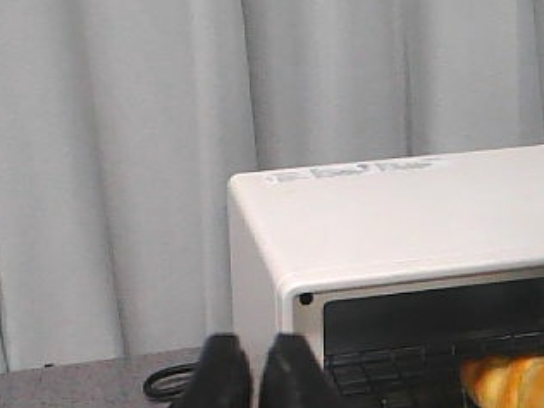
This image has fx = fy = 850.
Need the farther of the point at (358, 98) and the point at (236, 395) from the camera.
the point at (358, 98)

If you measured straight from the point at (312, 333) to the point at (171, 155) with a ruler, what would you get? A rough figure will do.
approximately 31 centimeters

Give an estimate of the distance between the point at (419, 26) and the point at (400, 114). A rough figure will do.
approximately 8 centimeters

In terms of depth, which comes first from the camera: the point at (312, 333) or the point at (171, 155)?
the point at (312, 333)

How far is it from the point at (116, 167) over to the point at (358, 98)? A rough figure will do.
approximately 23 centimeters

